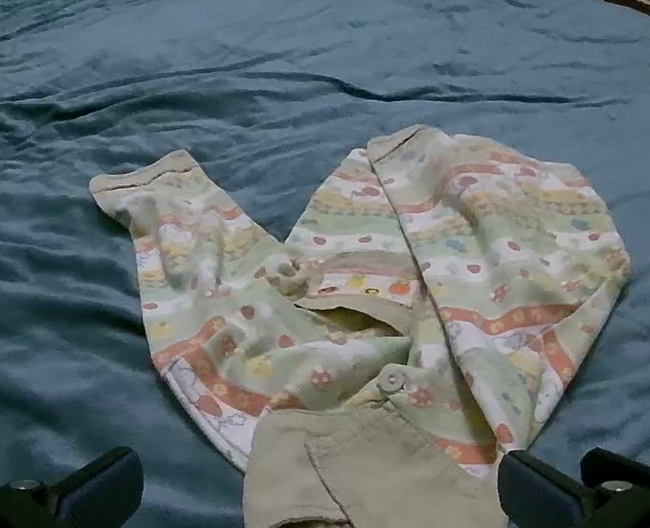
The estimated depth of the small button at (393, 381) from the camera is 26.4 centimeters.
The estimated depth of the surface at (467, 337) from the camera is 26.9 centimeters.
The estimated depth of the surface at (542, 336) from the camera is 29.2 centimeters.
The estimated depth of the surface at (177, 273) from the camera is 33.1 centimeters.
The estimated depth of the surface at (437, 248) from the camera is 33.9 centimeters.
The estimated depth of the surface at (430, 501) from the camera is 22.4 centimeters.
